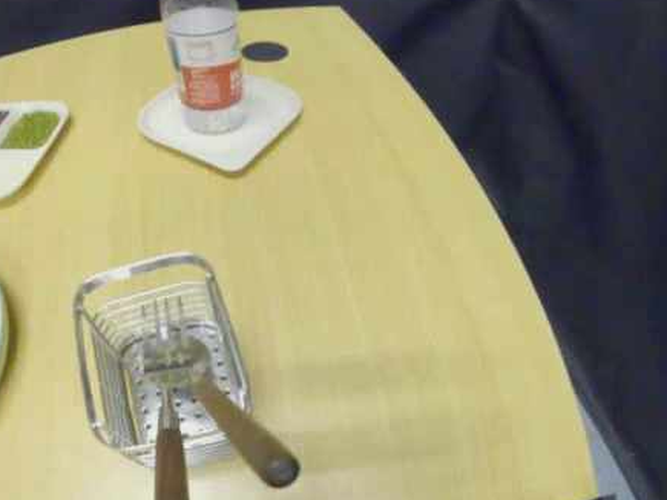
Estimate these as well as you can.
Along the viewing direction, how far away is the spoon at (x=246, y=440), in m? 0.148 meters
Along the viewing direction, how far away is point (x=589, y=224), in m? 0.825 meters
Along the viewing direction, how far away is the round wooden table at (x=394, y=341), in m? 0.328 meters
Along the viewing direction, how far away is point (x=108, y=261), in m? 0.351 meters
Along the viewing direction, how far away is point (x=425, y=95), in m? 0.988 meters
